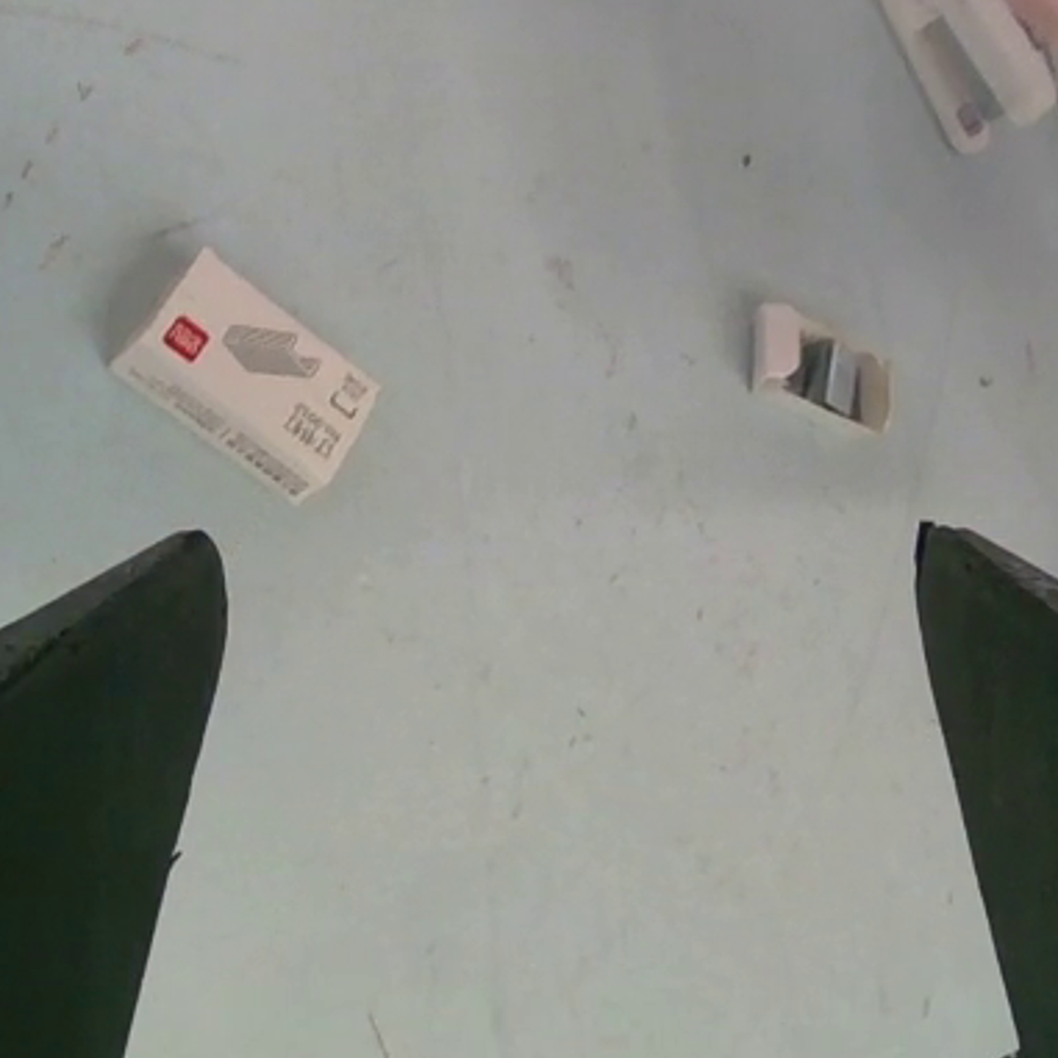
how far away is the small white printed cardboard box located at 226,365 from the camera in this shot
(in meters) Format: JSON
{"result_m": 0.269}
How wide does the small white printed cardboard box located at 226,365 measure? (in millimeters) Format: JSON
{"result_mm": 34}
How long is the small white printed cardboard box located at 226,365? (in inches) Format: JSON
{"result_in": 2.1}
